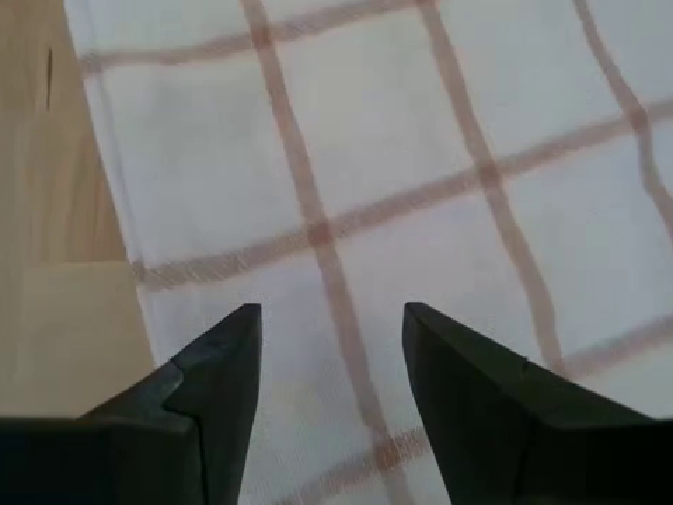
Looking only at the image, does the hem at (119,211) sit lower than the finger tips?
No.
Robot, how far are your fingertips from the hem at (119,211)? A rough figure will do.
7 cm.
